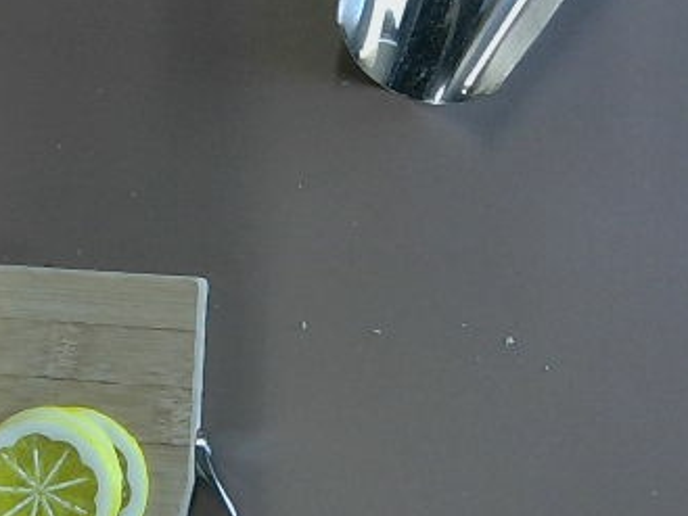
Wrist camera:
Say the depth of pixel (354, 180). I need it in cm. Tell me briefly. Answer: 38.5 centimetres from the camera.
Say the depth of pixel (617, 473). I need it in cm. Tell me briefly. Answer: Close to 38.3 centimetres.
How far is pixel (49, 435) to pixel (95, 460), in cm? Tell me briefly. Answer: About 2.0 centimetres, straight-line.
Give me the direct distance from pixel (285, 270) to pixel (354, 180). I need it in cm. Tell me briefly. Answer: Close to 4.5 centimetres.
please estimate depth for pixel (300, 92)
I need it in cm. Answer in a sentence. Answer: It's 38.5 centimetres away.
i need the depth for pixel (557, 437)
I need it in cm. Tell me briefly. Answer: Estimated at 38.4 centimetres.
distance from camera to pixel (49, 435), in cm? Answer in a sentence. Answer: Pixel (49, 435) sits about 35.6 centimetres away.
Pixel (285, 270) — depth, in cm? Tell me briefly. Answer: About 38.5 centimetres.
